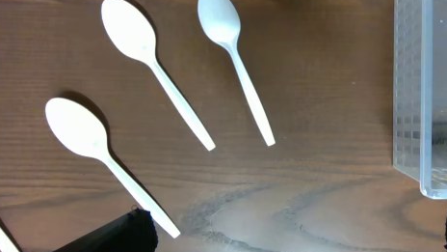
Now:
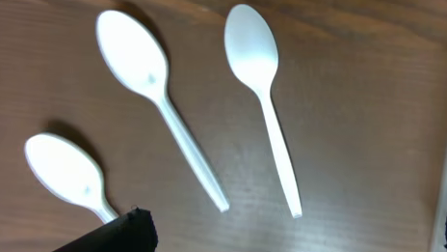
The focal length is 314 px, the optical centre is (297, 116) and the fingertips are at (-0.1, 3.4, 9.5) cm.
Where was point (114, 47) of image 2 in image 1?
[114, 25]
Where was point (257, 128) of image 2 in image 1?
[230, 78]
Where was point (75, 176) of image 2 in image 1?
[86, 132]
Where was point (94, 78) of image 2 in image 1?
[100, 54]
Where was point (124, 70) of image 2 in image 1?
[122, 43]
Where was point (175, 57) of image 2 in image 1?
[161, 31]
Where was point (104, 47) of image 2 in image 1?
[105, 26]
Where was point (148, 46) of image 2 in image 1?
[141, 22]
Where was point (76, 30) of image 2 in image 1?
[83, 20]
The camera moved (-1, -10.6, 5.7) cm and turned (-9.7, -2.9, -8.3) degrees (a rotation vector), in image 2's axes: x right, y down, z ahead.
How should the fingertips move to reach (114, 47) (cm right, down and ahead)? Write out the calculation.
Match in image 1: (114, 25)
Lens distortion: small
Corrected for the turn = (114, 25) rotated by (9.7, 2.9, 8.3) degrees = (142, -59)
Disparity in y = -59 − 47 = -106 px
Pixels from centre = -59 − 116 = -175 px
Depth = (focal length × move down − pixels from centre × move ahead) / disparity = (314 × (-10.6) − (-175) × 5.7) / (-106) = (-3328.4 − (-997.5)) / (-106) = -2330.9 / (-106) = 22.0 cm
Right of the camera ≈ -13.0 cm
Down from the camera ≈ -4.8 cm
From the fingertips = (right, down, depth) − fingertips = (-13.0, -4.8, 22.0) − (-0.1, 3.4, 9.5) = (-12.9, -8.2, 12.5) cm
Between the fingers? no
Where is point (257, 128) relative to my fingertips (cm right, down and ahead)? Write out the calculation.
Match in image 1: (230, 78)
Lens distortion: small
Corrected for the turn = (230, 78) rotated by (9.7, 2.9, 8.3) degrees = (254, 15)
Disparity in y = 15 − 128 = -113 px
Pixels from centre = 15 − 116 = -101 px
Depth = (focal length × move down − pixels from centre × move ahead) / disparity = (314 × (-10.6) − (-101) × 5.7) / (-113) = (-3328.4 − (-575.7)) / (-113) = -2752.7 / (-113) = 24.4 cm
Right of the camera = (x − centre x) × depth / focal length = (257 − 297) × 24.4 / 314 = -3.1 cm
Down from the camera = (y − centre y) × depth / focal length = (128 − 116) × 24.4 / 314 = 0.9 cm
From the fingertips = (right, down, depth) − fingertips = (-3.1, 0.9, 24.4) − (-0.1, 3.4, 9.5) = (-3.0, -2.5, 14.9) cm
Between the fingers? no
